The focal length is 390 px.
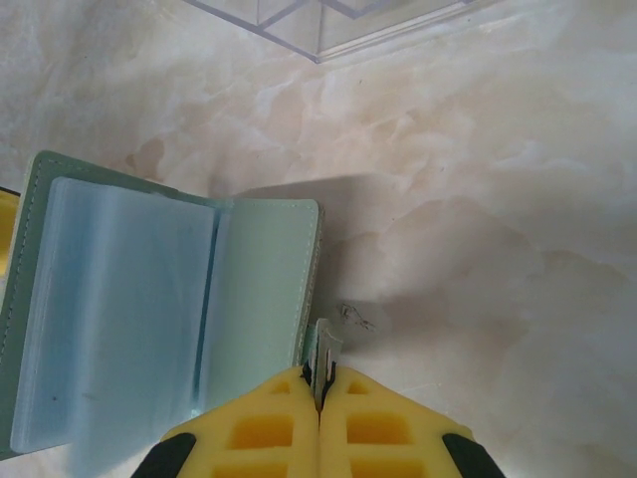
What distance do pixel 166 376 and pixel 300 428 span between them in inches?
4.28

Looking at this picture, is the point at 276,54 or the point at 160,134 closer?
the point at 276,54

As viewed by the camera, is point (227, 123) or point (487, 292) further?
point (227, 123)

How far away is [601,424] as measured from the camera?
3.82 inches

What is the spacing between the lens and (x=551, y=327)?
10.5cm

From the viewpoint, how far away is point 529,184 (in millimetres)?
112

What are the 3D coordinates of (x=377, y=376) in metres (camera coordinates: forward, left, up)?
(0.133, -0.020, -0.045)

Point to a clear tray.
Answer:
[318, 30]

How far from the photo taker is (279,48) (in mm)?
174

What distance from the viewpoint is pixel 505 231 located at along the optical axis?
0.375 feet

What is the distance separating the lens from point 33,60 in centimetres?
35.0

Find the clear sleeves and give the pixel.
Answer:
(130, 319)

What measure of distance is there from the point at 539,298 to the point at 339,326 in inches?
2.59

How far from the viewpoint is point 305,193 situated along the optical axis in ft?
0.517

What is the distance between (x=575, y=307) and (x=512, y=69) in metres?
0.072

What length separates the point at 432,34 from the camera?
13.3cm

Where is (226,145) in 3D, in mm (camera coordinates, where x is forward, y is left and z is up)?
(188, 44, 47)

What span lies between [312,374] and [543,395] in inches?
2.62

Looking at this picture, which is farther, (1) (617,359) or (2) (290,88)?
(2) (290,88)
